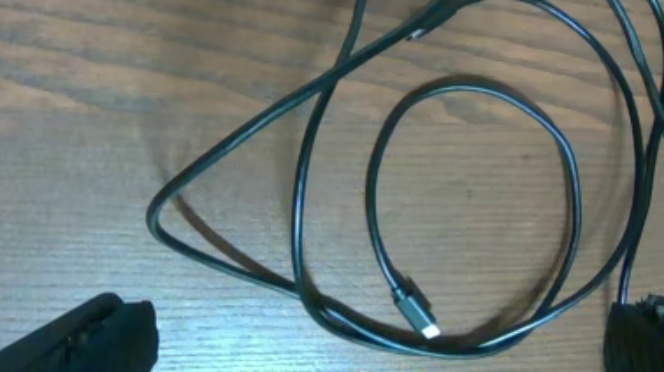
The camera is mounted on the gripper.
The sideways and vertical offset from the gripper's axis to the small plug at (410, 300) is 1 centimetre to the right and 13 centimetres down.
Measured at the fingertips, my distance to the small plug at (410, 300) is 19 centimetres.
